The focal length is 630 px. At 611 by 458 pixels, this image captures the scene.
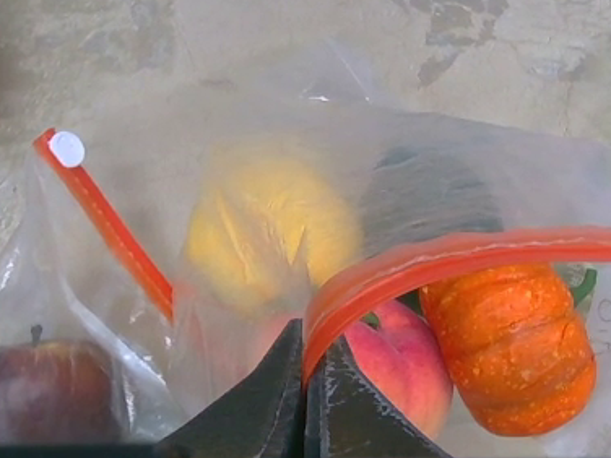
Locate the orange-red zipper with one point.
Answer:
(537, 247)

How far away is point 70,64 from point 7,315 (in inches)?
5.77

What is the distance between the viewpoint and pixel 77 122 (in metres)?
0.352

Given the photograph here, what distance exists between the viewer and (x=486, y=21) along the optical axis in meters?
0.403

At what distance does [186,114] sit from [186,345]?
138 mm

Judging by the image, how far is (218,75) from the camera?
37.0 cm

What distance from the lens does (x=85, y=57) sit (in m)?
0.362

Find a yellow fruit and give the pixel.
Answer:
(267, 228)

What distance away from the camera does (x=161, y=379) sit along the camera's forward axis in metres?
0.296

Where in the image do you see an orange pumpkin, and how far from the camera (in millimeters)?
(511, 341), 208 millimeters

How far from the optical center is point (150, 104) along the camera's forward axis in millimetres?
360

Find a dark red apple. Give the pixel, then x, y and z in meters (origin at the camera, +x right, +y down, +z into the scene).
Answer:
(23, 388), at (-0.111, 0.063, 0.256)

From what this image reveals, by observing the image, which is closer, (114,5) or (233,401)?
(233,401)

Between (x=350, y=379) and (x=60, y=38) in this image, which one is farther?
(x=60, y=38)

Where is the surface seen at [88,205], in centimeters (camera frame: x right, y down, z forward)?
(-9.6, -1.0, 28.6)

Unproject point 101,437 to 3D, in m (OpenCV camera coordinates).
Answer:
(-0.084, 0.087, 0.268)

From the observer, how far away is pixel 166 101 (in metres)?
0.362

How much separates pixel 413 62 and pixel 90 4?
0.194 meters

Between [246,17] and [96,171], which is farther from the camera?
[246,17]

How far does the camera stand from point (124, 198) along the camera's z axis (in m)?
0.346

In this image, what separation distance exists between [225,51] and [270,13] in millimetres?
38
